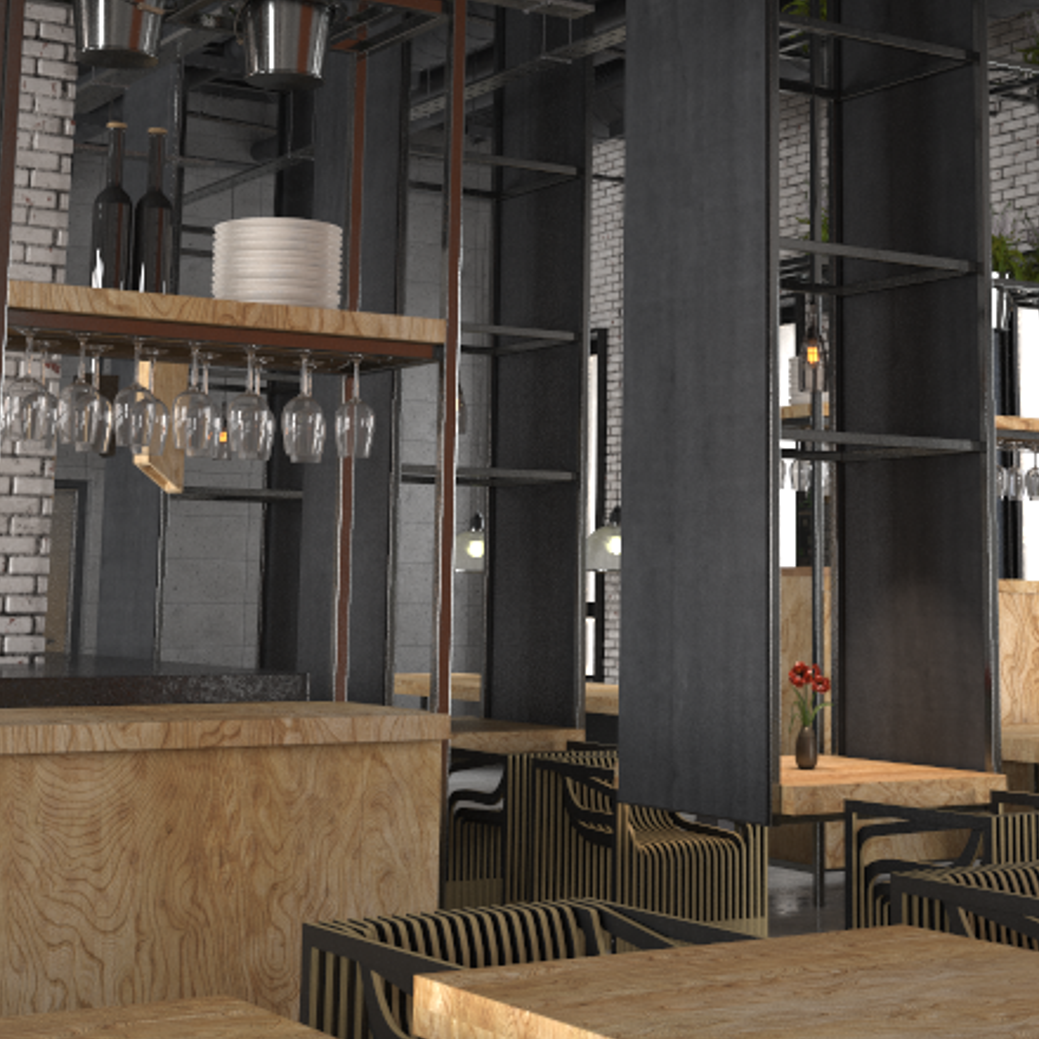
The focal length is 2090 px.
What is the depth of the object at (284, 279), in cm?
550.6
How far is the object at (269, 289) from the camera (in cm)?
550.2
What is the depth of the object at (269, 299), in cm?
549.7
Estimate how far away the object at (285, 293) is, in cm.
549.9
